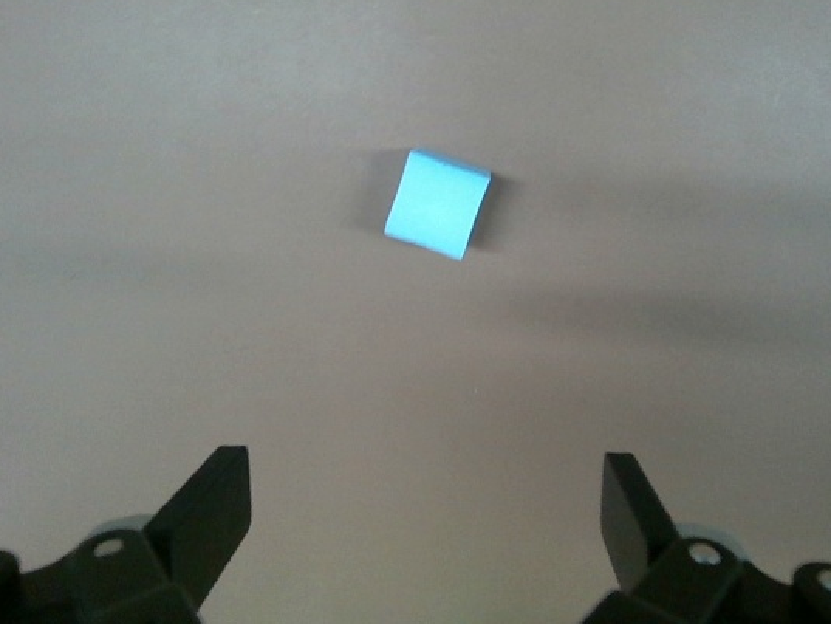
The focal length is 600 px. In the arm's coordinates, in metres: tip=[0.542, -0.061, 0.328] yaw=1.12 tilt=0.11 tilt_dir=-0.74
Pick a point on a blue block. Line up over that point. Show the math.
Blue block: at (440, 191)
Going straight down, the gripper lands at: (464, 257)
Gap right in the image ≈ -0.014 m
Gap up in the image ≈ 0.060 m
Image right, in the arm's axes = (cos(yaw), sin(yaw)) = (cos(1.12), sin(1.12)) = (0.436, 0.900)
Image up, in the arm's axes = (-sin(yaw), cos(yaw)) = (-0.900, 0.436)
Move = gap right × image right + gap up × image up = -0.014 × (0.436, 0.900) + 0.060 × (-0.900, 0.436) = (-0.060, 0.014) m
Goal = tip + move = (0.542, -0.061) + (-0.060, 0.014) = (0.482, -0.047) m
Length of the move = √((-0.060)² + 0.014²) = 0.062 m
Already lined up (within 0.02 m)? 0.062 ≥ 0.02, so no
